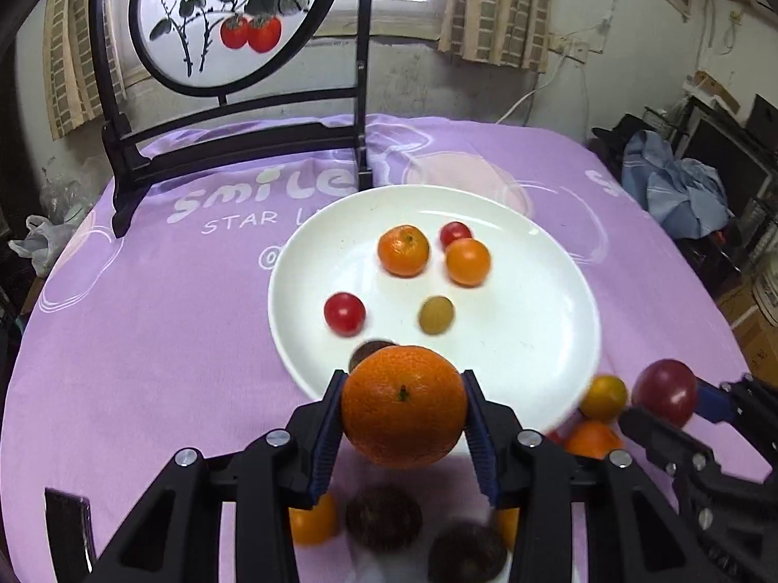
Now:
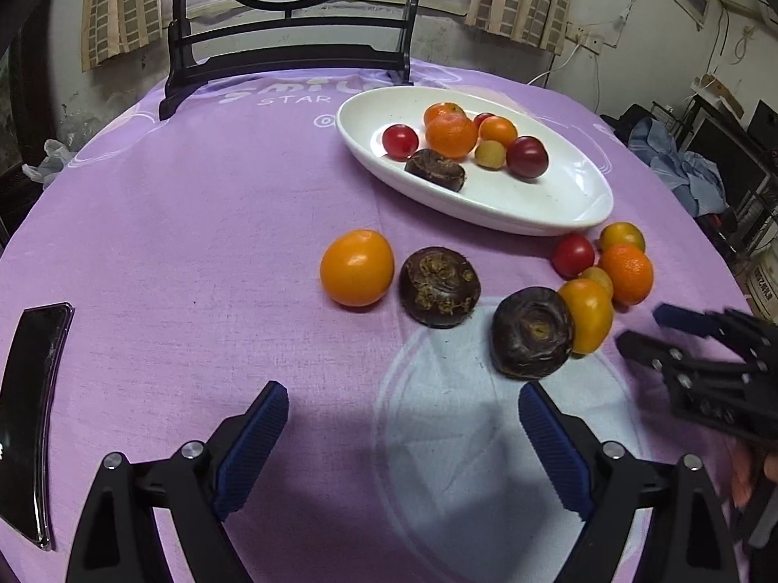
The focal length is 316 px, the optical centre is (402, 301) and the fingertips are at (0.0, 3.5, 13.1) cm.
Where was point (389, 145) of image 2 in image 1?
[331, 320]
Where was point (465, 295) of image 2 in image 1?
[406, 533]
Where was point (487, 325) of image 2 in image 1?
[428, 554]
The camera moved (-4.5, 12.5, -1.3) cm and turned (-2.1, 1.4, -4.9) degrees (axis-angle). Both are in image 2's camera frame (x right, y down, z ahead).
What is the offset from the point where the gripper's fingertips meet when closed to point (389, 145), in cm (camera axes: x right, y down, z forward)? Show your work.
Same point in image 1: (331, 320)
Lens distortion: too large to triangulate
Depth by eye ~ 22.5 cm
Right of the camera ~ -1.0 cm
Down from the camera ~ -12.3 cm
Offset = (right, down, depth) - fingertips = (-1.0, -12.3, 22.5) - (0.0, 3.5, 13.1) = (-1.0, -15.8, 9.4) cm
If I closed now, would that point be between the fingertips? no
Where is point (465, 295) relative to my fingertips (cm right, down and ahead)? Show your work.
Same point in image 1: (406, 533)
Lens distortion: too large to triangulate
Depth by eye ~ 15.2 cm
Right of the camera = (x - centre x) * depth / focal length = (465 - 402) * 15.2 / 316 = 3.0 cm
Down from the camera = (y - centre y) * depth / focal length = (295 - 301) * 15.2 / 316 = -0.3 cm
Offset = (right, down, depth) - fingertips = (3.0, -0.3, 15.2) - (0.0, 3.5, 13.1) = (3.0, -3.8, 2.1) cm
If I closed now, would that point be between the fingertips? no
